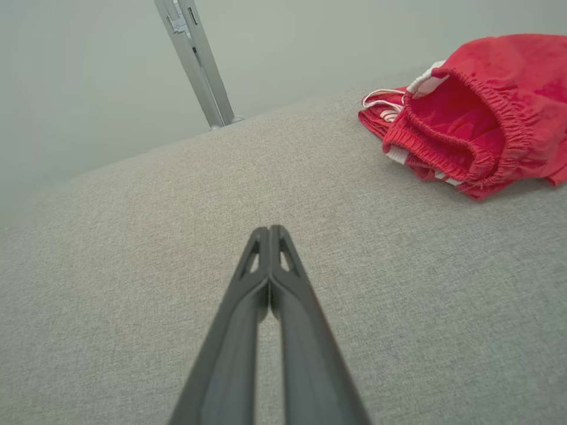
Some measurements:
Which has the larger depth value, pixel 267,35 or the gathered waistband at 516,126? Pixel 267,35.
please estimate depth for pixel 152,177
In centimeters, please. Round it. Approximately 40 centimeters.
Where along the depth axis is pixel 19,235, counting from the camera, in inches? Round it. Approximately 15 inches.
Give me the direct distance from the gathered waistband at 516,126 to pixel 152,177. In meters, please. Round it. Approximately 0.40 meters.
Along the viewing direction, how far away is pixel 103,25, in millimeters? Approximately 535 millimeters.
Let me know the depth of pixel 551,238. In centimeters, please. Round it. Approximately 22 centimeters.
